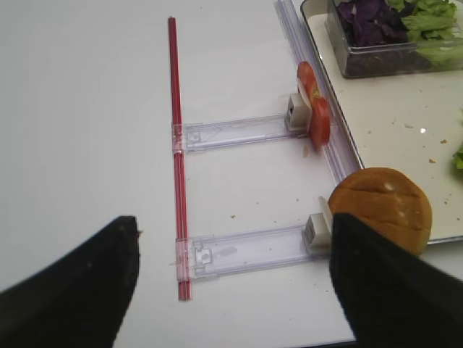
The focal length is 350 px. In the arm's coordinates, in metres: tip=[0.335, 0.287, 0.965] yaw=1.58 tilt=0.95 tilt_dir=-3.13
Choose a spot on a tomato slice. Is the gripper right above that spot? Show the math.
Tomato slice: pixel (319, 130)
Where the gripper would land: (235, 329)
Gap right in the image: about 0.087 m
Gap up in the image: about 0.171 m
Image right, in the arm's axes = (cos(yaw), sin(yaw)) = (cos(1.58), sin(1.58)) = (-0.009, 1.000)
Image up, in the arm's axes = (-sin(yaw), cos(yaw)) = (-1.000, -0.009)
Move = gap right * image right + gap up * image up = 0.087 * (-0.009, 1.000) + 0.171 * (-1.000, -0.009) = (-0.172, 0.085) m
New position = tip + move = (0.335, 0.287) + (-0.172, 0.085) = (0.163, 0.372) m
Distance to move = sqrt((-0.172)^2 + 0.085^2) = 0.192 m
Lined up (within 0.02 m)? 0.192 >= 0.02, so no
